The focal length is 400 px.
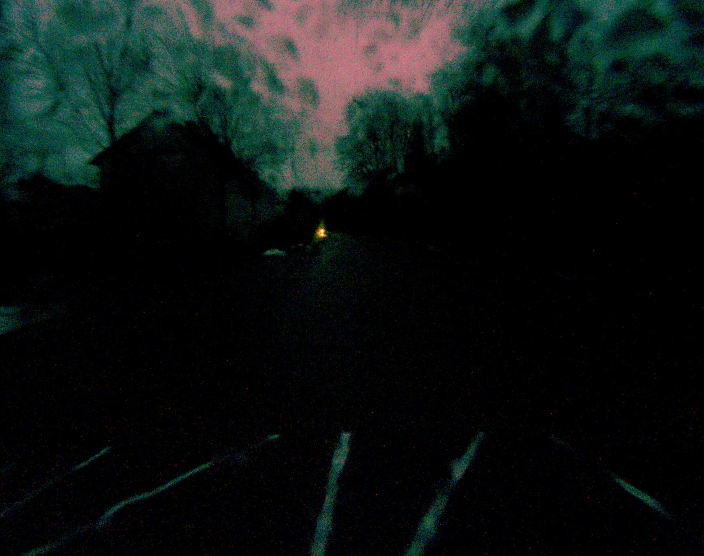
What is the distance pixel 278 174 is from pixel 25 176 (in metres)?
14.2

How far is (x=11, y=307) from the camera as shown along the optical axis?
912 cm

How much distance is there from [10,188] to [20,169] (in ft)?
9.81

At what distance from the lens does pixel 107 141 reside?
22.4 m

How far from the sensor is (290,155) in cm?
2087

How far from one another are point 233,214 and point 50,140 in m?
11.9

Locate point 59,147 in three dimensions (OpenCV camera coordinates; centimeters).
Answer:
(-1754, -762, 2223)

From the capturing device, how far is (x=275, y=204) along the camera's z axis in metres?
41.6

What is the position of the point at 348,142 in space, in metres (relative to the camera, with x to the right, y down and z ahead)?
(-1.86, -22.81, 65.22)

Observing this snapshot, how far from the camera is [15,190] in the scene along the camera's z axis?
19123 millimetres

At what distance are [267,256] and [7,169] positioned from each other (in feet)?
47.5

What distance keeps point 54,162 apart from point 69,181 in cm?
137

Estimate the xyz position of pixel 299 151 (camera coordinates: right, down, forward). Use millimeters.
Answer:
(-3186, -6732, 20588)

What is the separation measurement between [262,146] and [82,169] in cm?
1265

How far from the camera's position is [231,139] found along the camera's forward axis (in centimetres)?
1823

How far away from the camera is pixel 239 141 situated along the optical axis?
840 inches

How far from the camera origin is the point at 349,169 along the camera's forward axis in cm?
5569

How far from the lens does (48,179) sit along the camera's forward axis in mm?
21885
